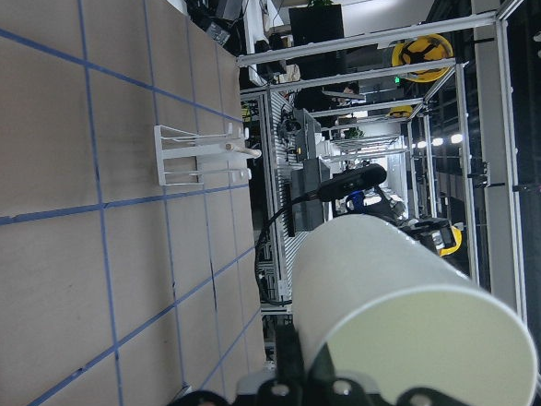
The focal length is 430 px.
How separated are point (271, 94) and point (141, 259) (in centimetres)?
159.0

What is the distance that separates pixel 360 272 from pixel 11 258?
526 millimetres

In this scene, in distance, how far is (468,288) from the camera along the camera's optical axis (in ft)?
0.435

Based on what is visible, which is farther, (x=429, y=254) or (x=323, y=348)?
(x=429, y=254)

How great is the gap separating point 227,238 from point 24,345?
0.830 metres

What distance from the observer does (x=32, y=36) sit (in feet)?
1.952

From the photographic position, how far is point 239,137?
3.327ft

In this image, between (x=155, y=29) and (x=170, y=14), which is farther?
(x=170, y=14)

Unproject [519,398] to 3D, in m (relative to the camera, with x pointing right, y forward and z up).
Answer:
(0.087, 0.151, -0.068)

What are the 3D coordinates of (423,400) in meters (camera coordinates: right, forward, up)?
(0.037, 0.104, -0.048)

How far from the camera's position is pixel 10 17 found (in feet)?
1.832

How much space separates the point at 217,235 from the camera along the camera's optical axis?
1.264 meters

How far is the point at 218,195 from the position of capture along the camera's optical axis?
1.305m

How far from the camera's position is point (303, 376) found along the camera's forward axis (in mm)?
128

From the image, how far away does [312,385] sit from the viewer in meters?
0.122

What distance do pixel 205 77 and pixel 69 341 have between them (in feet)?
2.873

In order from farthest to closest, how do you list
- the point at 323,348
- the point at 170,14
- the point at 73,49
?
1. the point at 170,14
2. the point at 73,49
3. the point at 323,348

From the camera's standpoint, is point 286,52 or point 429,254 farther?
point 286,52

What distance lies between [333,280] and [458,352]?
0.062m

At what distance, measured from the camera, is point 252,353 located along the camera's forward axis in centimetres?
150.1

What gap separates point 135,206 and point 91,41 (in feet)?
1.002

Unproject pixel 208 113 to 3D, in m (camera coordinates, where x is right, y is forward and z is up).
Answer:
(-0.185, 1.276, 0.269)

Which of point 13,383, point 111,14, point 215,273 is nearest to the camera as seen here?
point 13,383
